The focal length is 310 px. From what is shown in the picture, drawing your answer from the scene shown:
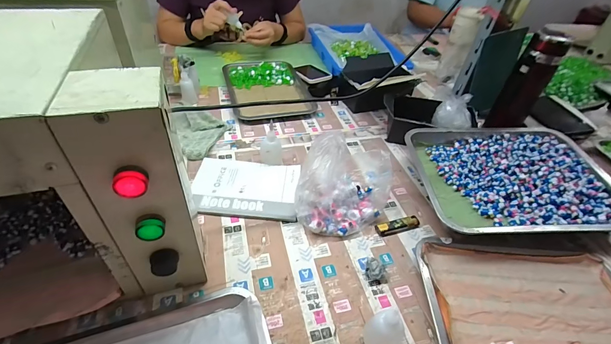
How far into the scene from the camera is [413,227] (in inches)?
20.89

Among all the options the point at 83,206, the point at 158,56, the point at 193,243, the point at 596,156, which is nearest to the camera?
the point at 83,206

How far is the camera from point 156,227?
321 millimetres

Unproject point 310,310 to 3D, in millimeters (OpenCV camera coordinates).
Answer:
(7, 188, 415)

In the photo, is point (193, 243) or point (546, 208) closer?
point (193, 243)

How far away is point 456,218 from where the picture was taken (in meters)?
0.529

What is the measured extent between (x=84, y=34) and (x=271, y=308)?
403 mm

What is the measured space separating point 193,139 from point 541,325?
664mm

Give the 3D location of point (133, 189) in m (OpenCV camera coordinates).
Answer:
(-0.155, 0.015, 0.277)

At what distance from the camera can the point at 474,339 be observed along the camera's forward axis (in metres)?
0.401

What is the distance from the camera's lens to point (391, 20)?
1.995 meters

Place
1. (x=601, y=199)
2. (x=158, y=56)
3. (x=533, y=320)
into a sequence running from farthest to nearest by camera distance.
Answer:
(x=158, y=56)
(x=601, y=199)
(x=533, y=320)

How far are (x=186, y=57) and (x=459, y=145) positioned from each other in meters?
0.649

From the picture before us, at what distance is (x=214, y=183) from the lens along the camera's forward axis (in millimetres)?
567

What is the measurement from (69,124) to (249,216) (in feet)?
1.053

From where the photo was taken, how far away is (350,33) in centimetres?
111.3

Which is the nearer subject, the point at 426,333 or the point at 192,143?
the point at 426,333

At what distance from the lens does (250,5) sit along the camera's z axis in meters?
1.026

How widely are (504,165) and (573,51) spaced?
0.832 metres

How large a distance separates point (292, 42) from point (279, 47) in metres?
0.052

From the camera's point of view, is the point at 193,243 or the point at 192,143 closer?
the point at 193,243

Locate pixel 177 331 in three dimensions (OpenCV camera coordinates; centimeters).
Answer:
(-15.7, 19.6, 37.8)

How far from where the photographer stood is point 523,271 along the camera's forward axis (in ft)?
1.552
